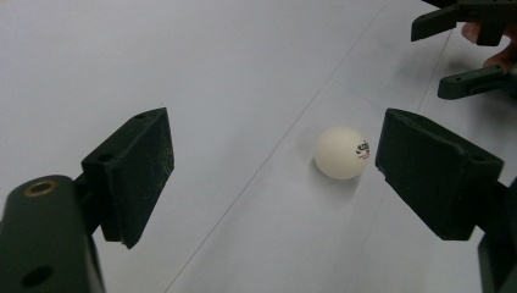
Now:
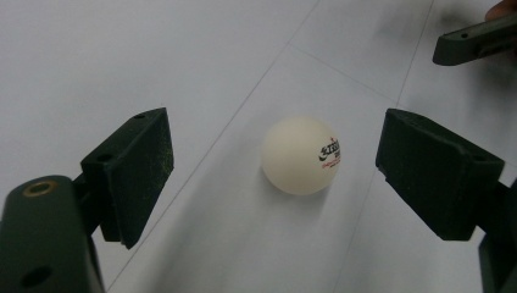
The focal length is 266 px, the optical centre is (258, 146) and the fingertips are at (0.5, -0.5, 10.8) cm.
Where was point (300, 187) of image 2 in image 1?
[340, 172]
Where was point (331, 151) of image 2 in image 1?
[363, 148]
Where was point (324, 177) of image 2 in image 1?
[359, 166]
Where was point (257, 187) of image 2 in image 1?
[309, 174]
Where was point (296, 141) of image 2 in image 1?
[341, 140]
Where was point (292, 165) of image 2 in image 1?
[337, 155]
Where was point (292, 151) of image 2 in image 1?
[337, 146]
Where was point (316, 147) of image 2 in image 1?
[354, 144]
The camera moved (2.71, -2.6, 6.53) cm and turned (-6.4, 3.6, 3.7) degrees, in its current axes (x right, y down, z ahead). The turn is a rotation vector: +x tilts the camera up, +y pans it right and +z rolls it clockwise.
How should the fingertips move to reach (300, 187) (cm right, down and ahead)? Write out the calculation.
Match in image 1: (340, 172)
Lens distortion: small
With the camera's turn undone = (340, 172) rotated by (6.4, -3.6, -3.7) degrees = (322, 137)
Parallax in y = 137 - 187 = -50 px
Pixels from centre = 137 - 146 = -9 px
Depth = (focal length * move down - pixels from centre * move ahead) / parallax = (266 * (-2.6) - (-9) * 6.53) / (-50) = (-691.6 - (-58.77)) / (-50) = -632.83 / (-50) = 12.7 cm
Right of the camera = (x - centre x) * depth / focal length = (300 - 258) * 12.7 / 266 = 2.0 cm
Down from the camera = (y - centre y) * depth / focal length = (187 - 146) * 12.7 / 266 = 2.0 cm
From the fingertips = (right, down, depth) - fingertips = (2.0, 2.0, 12.7) - (0.5, -0.5, 10.8) = (1.5, 2.5, 1.9) cm
If I closed now, would that point be between the fingertips? no
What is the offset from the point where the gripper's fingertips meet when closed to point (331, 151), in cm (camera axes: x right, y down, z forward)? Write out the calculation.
Match in image 1: (363, 148)
Lens distortion: small
With the camera's turn undone = (363, 148) rotated by (6.4, -3.6, -3.7) degrees = (344, 112)
Parallax in y = 112 - 151 = -39 px
Pixels from centre = 112 - 146 = -34 px
Depth = (focal length * move down - pixels from centre * move ahead) / parallax = (266 * (-2.6) - (-34) * 6.53) / (-39) = (-691.6 - (-222.02)) / (-39) = -469.58 / (-39) = 12.0 cm
Right of the camera = (x - centre x) * depth / focal length = (331 - 258) * 12.0 / 266 = 3.3 cm
Down from the camera = (y - centre y) * depth / focal length = (151 - 146) * 12.0 / 266 = 0.2 cm
From the fingertips = (right, down, depth) - fingertips = (3.3, 0.2, 12.0) - (0.5, -0.5, 10.8) = (2.8, 0.7, 1.2) cm
If I closed now, would that point be between the fingertips? maybe
